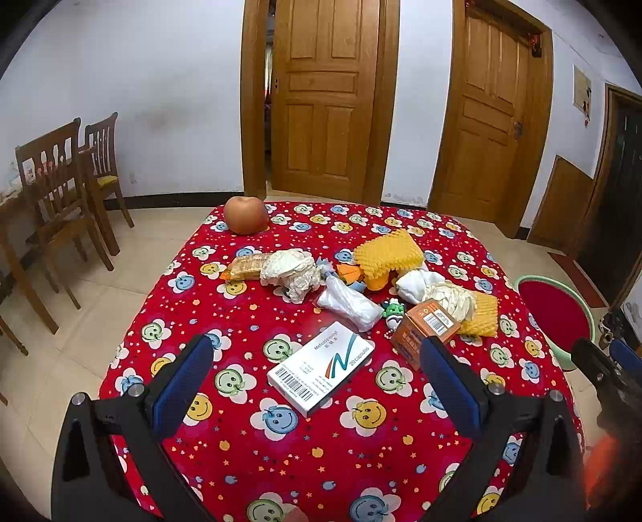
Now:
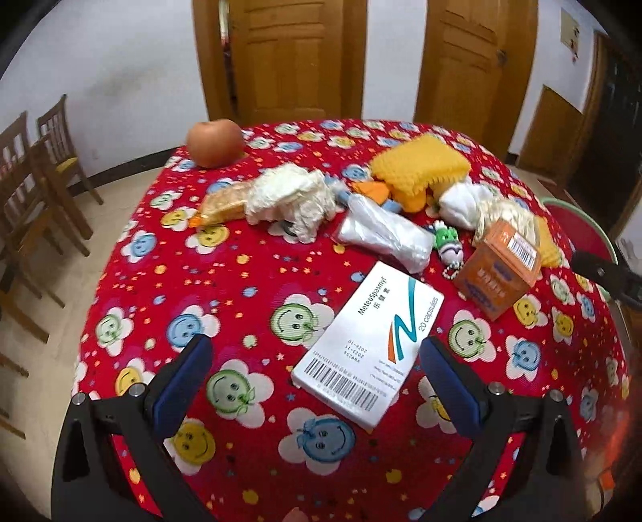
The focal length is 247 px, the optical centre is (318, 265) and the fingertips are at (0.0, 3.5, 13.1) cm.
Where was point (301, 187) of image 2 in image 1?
[295, 268]
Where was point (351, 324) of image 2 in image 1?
[308, 353]
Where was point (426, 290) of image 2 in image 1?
[362, 342]
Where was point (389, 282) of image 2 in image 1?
[338, 334]
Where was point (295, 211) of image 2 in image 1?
[290, 282]
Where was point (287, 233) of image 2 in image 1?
[285, 295]
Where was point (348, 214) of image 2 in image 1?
[326, 288]
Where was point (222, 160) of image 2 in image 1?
[249, 231]
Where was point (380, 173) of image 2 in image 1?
[358, 260]
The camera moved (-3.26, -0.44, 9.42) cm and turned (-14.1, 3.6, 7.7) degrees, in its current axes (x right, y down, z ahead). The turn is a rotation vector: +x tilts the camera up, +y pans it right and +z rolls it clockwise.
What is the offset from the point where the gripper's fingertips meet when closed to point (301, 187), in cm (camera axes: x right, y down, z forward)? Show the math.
Same point in image 1: (295, 268)
Lens distortion: small
With the camera's turn undone = (295, 268) rotated by (14.1, -3.6, -7.7) degrees = (275, 210)
Shift in x = 275 − 301 = -26 px
Pixels from centre = 275 − 318 = -43 px
Depth = (focal length × move right − pixels from centre × move ahead) / shift = (247 × (-3.26) − (-43) × 9.42) / (-26) = (-805.22 − (-405.06)) / (-26) = -400.16 / (-26) = 15.4 cm
Right of the camera ≈ -1.1 cm
Down from the camera ≈ -5.1 cm
From the fingertips = (right, down, depth) − fingertips = (-1.1, -5.1, 15.4) − (0.0, 3.5, 13.1) = (-1.1, -8.6, 2.3) cm
Would the fingertips close on that exact spot? no
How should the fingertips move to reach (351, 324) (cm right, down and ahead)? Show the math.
Same point in image 1: (308, 353)
Lens distortion: small
With the camera's turn undone = (308, 353) rotated by (14.1, -3.6, -7.7) degrees = (301, 291)
Shift in x = 301 − 351 = -50 px
Pixels from centre = 301 − 318 = -17 px
Depth = (focal length × move right − pixels from centre × move ahead) / shift = (247 × (-3.26) − (-17) × 9.42) / (-50) = (-805.22 − (-160.14)) / (-50) = -645.08 / (-50) = 12.9 cm
Right of the camera = (x − centre x) × depth / focal length = (351 − 318) × 12.9 / 247 = 1.7 cm
Down from the camera = (y − centre y) × depth / focal length = (324 − 265) × 12.9 / 247 = 3.1 cm
From the fingertips = (right, down, depth) − fingertips = (1.7, 3.1, 12.9) − (0.0, 3.5, 13.1) = (1.7, -0.4, -0.2) cm
Would the fingertips close on that exact spot? yes
